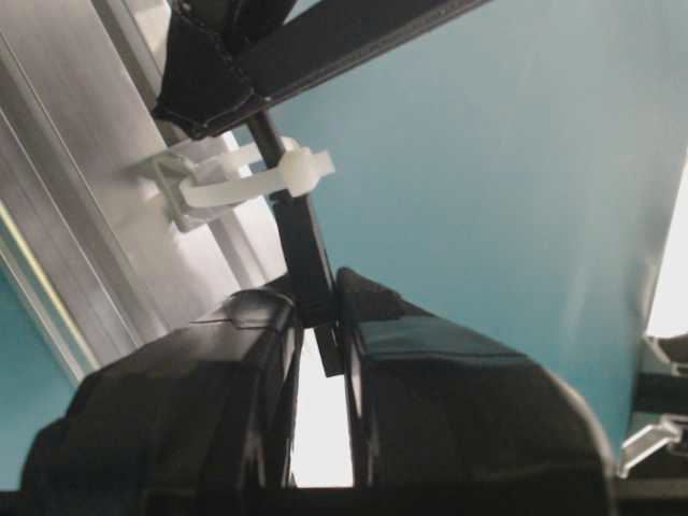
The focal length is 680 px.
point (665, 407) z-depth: 12.4 in
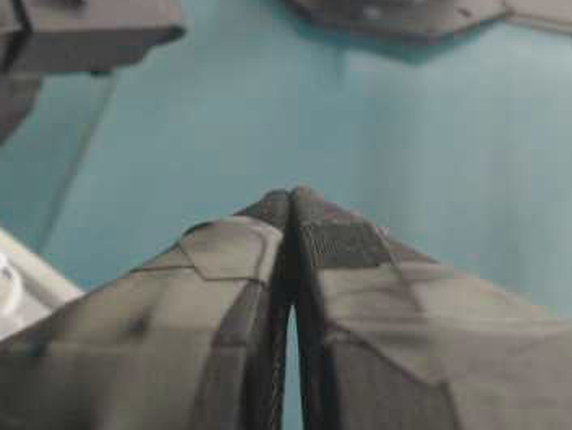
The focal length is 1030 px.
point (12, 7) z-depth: 15.1 in
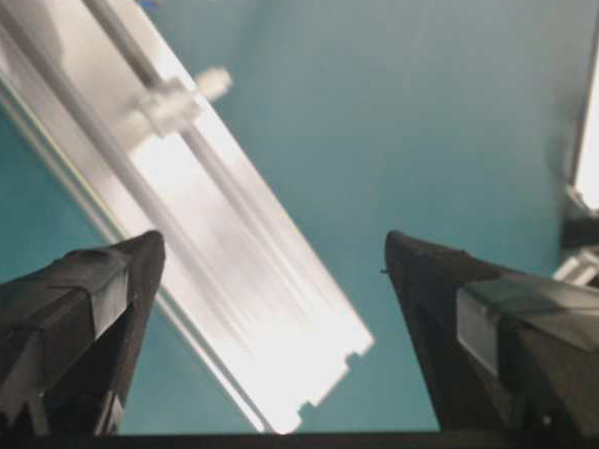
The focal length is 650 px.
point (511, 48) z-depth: 15.2 in
